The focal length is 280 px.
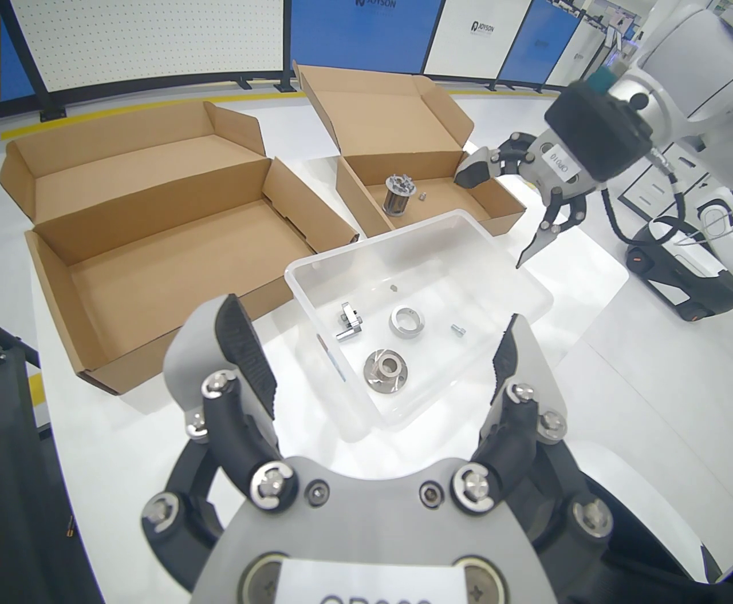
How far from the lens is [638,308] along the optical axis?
1.473 metres

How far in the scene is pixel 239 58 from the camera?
63.66 inches

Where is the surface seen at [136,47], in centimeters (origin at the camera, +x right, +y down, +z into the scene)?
(-119.8, -134.0, 127.9)

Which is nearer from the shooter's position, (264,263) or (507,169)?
(507,169)

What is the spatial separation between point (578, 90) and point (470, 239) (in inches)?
10.25

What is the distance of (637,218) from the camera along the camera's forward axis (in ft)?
7.519

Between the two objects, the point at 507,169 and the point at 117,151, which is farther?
the point at 117,151

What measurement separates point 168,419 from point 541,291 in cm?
47.5

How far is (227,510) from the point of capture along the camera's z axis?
0.822 ft

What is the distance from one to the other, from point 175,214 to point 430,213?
0.454 metres

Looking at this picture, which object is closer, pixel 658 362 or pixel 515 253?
pixel 515 253

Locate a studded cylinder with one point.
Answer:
[397, 195]

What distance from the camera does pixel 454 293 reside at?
18.13 inches

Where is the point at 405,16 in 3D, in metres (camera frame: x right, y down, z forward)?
(0.315, -2.280, 2.029)

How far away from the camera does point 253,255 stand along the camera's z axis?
0.414 metres

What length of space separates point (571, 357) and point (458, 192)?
1.013 metres

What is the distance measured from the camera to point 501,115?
2.905 meters

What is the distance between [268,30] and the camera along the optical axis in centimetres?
158.6
